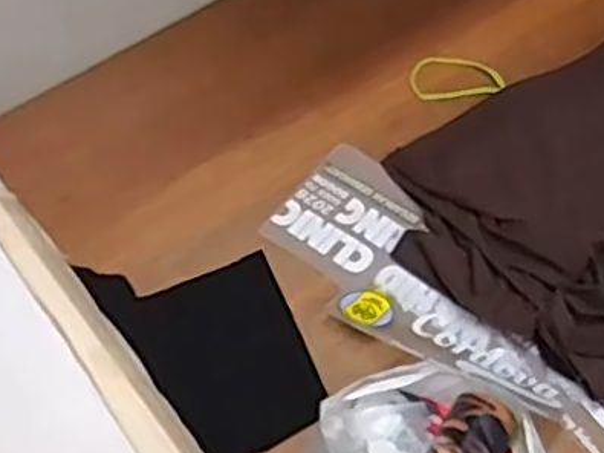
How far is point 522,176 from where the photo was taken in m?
0.94

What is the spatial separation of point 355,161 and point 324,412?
31.2cm

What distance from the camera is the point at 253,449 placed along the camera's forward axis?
0.78m

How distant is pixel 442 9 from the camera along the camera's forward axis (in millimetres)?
1121

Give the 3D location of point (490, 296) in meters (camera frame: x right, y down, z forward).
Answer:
(0.184, 0.068, 0.847)

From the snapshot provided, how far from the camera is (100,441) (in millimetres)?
645

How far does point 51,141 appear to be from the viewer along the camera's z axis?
3.478ft

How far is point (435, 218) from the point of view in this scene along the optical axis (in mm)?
914

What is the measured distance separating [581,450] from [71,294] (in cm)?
46.2

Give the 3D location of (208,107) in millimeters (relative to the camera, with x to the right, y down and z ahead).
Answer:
(-108, -140, 1058)

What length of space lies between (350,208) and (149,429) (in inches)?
14.76

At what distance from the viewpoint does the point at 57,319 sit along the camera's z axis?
707 mm

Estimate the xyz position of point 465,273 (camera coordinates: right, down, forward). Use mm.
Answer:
(163, 46, 867)

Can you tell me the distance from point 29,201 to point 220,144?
0.696ft

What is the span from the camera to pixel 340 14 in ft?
3.73

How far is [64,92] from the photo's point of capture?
1133mm

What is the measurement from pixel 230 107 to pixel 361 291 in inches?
11.77
